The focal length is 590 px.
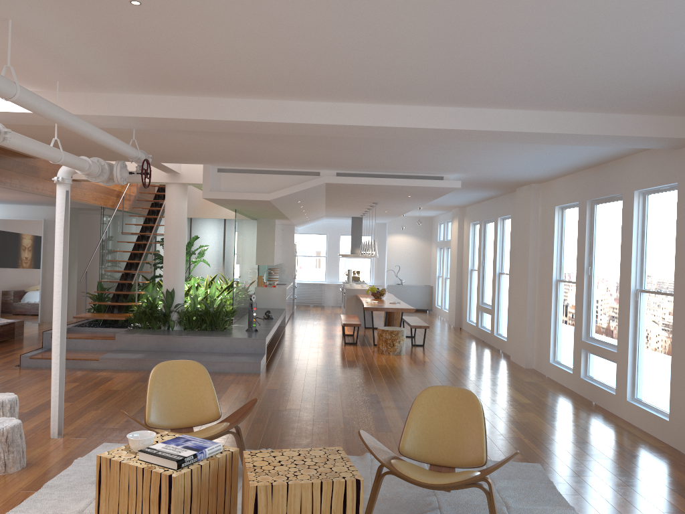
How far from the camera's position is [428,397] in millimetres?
3979

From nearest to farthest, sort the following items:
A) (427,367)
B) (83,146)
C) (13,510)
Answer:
(13,510), (83,146), (427,367)

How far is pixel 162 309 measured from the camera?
8970 mm

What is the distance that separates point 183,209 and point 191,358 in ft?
7.87

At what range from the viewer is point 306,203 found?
32.4 ft

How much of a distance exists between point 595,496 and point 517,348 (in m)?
5.10

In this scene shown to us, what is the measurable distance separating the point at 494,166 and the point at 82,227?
32.3 feet

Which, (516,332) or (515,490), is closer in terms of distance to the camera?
(515,490)

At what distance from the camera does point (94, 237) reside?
1332cm

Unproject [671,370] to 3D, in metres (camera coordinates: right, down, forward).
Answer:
(2.92, 1.01, 5.28)

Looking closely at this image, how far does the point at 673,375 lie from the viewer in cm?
524

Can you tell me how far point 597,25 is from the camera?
2986 millimetres

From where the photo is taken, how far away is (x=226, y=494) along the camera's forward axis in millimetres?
3182

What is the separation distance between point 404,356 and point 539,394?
8.86 feet

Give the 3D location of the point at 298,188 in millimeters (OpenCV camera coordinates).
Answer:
(-587, -905, 7828)

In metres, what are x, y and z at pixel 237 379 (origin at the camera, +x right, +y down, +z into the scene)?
(-1.30, 1.52, 7.36)

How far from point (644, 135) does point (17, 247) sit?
1147 cm

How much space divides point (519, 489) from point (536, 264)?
199 inches

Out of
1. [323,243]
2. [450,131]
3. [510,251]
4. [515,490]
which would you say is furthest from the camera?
[323,243]

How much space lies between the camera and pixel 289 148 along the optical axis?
20.9ft

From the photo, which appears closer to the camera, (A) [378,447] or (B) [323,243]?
(A) [378,447]

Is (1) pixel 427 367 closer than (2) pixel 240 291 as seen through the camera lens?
Yes

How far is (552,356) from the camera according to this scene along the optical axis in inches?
318
